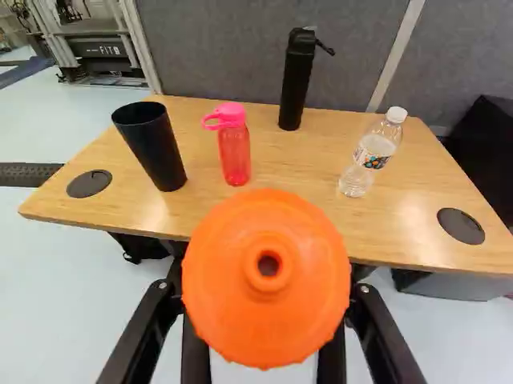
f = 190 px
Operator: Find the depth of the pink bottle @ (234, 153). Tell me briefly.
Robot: It's about 38.3 cm away.
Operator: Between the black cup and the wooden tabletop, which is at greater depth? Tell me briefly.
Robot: The wooden tabletop.
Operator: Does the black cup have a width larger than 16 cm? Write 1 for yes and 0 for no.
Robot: 0
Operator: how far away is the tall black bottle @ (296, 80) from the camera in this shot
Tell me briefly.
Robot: Estimated at 51.0 cm.
